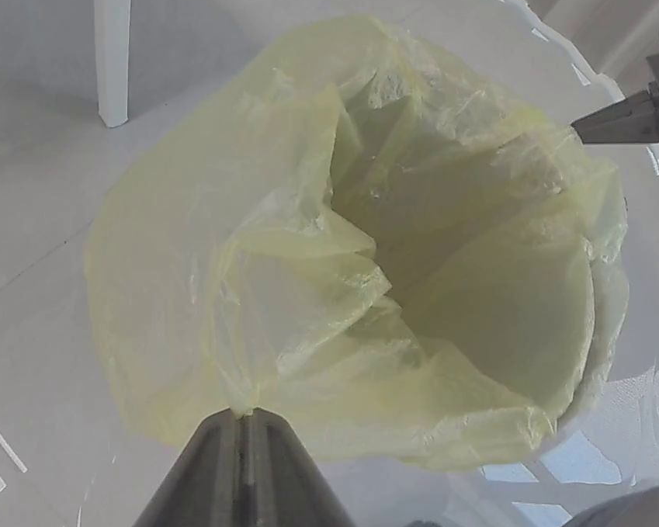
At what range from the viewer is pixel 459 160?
0.790ft

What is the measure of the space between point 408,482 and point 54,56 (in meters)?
0.640

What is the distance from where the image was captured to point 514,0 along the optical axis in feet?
3.514

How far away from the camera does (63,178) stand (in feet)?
1.121

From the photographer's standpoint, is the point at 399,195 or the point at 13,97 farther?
the point at 13,97

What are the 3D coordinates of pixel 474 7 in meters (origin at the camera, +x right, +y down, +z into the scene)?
(0.416, -0.651, 0.935)

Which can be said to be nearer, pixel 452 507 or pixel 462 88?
pixel 462 88

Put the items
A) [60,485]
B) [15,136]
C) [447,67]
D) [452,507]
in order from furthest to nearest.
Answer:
[452,507]
[15,136]
[60,485]
[447,67]

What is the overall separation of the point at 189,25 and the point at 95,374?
0.485 m

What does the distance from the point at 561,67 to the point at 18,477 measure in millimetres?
1398

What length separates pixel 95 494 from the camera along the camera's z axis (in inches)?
10.65

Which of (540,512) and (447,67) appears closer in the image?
(447,67)

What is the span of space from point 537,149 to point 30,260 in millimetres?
421

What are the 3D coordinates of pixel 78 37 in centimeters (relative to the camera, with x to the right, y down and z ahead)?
(-32.1, -29.7, 40.6)

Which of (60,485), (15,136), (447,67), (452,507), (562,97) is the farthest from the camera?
(562,97)

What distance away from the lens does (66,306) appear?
12.13 inches

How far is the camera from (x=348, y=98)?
201 millimetres

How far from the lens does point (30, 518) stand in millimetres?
239

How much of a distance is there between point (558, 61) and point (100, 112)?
1.197 metres

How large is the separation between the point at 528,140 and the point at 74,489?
1.389 feet

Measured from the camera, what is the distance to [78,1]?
425mm

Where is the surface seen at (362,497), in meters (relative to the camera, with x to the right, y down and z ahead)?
(0.039, 0.224, 0.372)

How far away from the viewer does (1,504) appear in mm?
231
